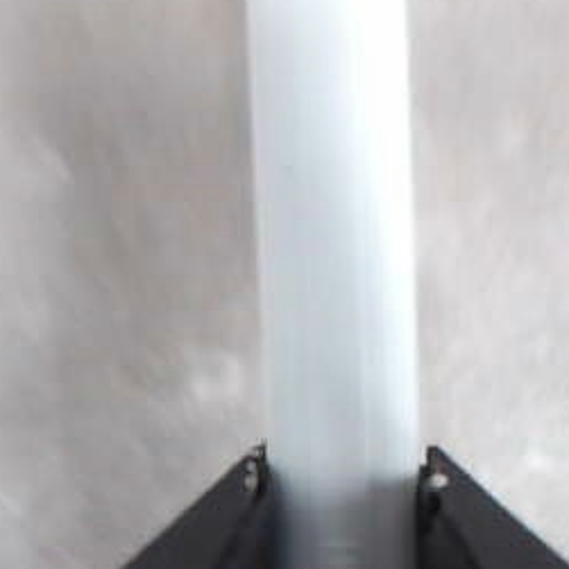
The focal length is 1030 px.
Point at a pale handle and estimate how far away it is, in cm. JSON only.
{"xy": [332, 184], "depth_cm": 11.4}
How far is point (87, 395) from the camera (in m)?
0.263
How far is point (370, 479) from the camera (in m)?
0.116
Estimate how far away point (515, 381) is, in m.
0.275
